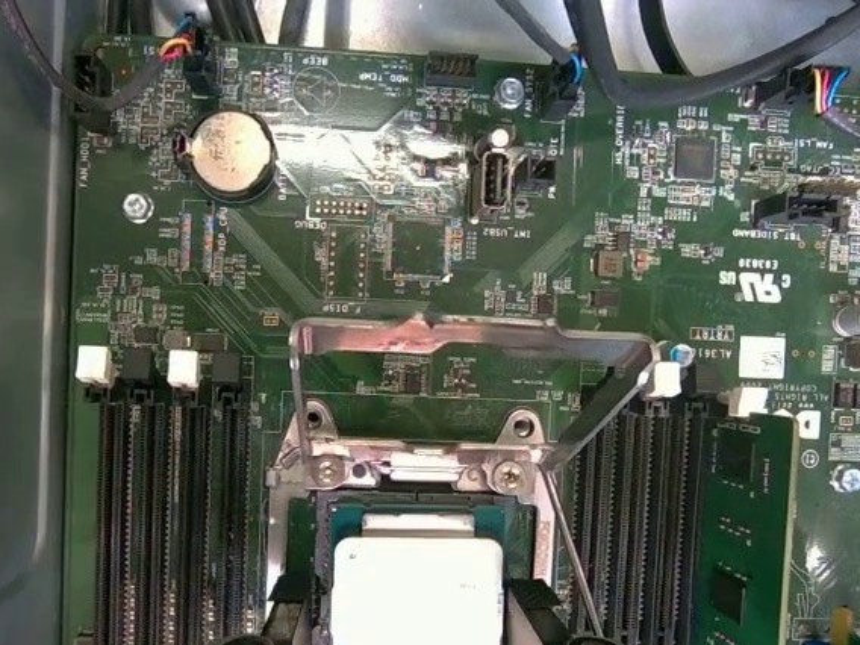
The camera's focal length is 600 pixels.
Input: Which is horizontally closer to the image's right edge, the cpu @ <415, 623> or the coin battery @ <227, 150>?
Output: The cpu.
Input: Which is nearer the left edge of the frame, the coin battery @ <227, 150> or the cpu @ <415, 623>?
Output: The coin battery.
